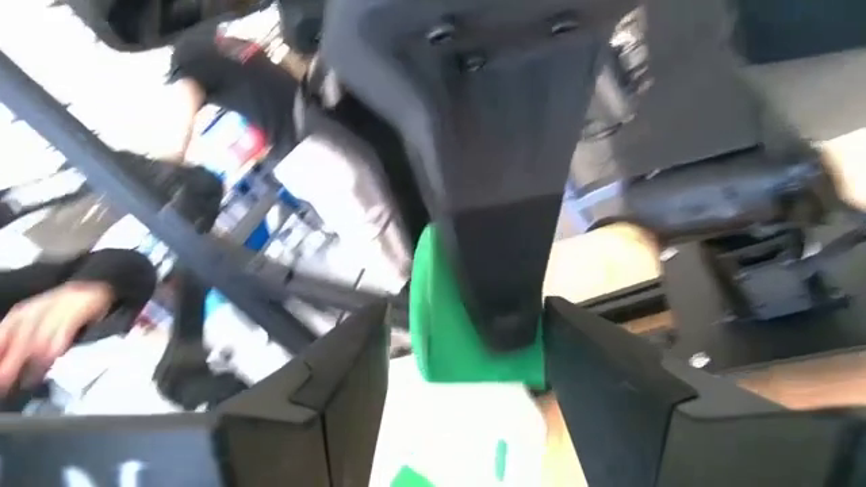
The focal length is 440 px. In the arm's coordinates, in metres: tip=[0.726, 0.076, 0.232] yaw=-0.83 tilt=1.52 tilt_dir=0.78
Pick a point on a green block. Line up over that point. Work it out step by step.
Green block: pixel (440, 332)
Where the gripper would land: (477, 316)
Error right in the picture ≈ -0.011 m
Error up in the picture ≈ 0.000 m
Picture right, in the arm's axes = (cos(yaw), sin(yaw)) = (cos(-0.83), sin(-0.83)) = (0.675, -0.738)
Picture up, in the arm's axes = (-sin(yaw), cos(yaw)) = (0.738, 0.675)
Move = error right · picture right + error up · picture up = -0.011 · (0.675, -0.738) + 0.000 · (0.738, 0.675) = (-0.007, 0.008) m
Target = tip + move = (0.726, 0.076) + (-0.007, 0.008) = (0.719, 0.084) m
Distance to move = √((-0.007)² + 0.008²) = 0.011 m
Lined up to begin with (within 0.02 m)? 0.011 < 0.02, so yes
